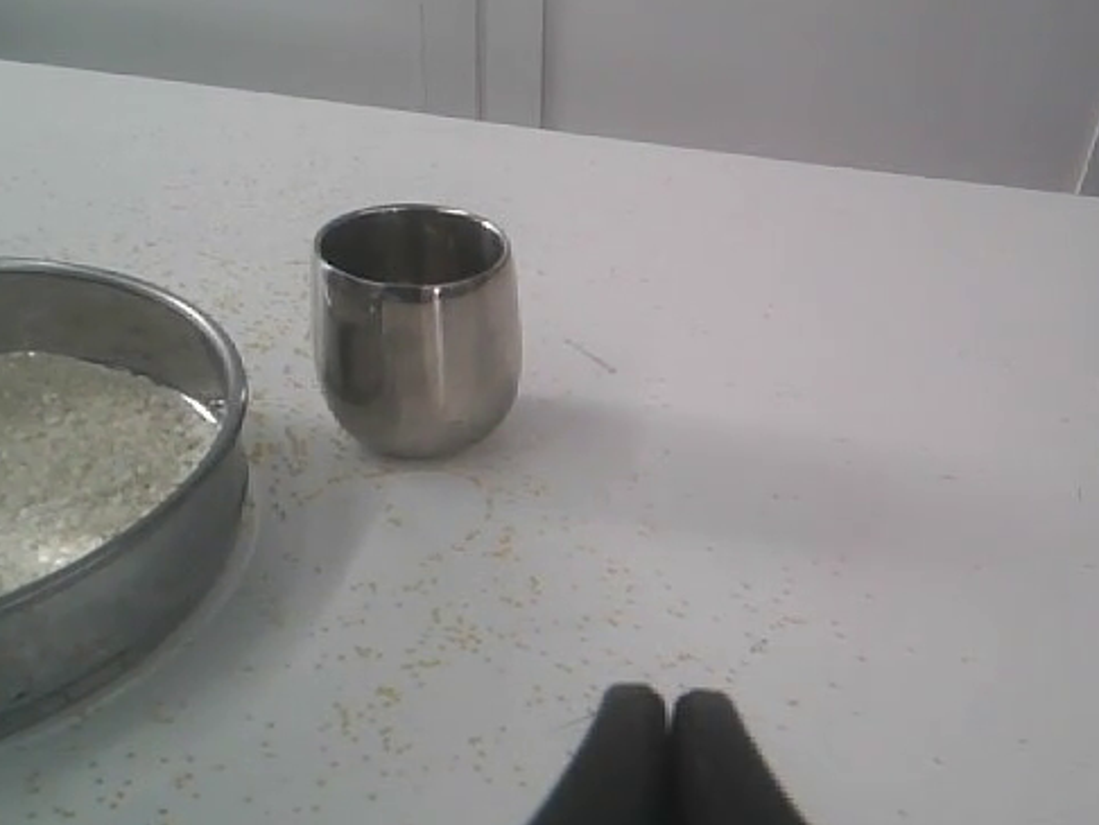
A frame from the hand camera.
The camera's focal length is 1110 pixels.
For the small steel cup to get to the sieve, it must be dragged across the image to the left.
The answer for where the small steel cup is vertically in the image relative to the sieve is up.
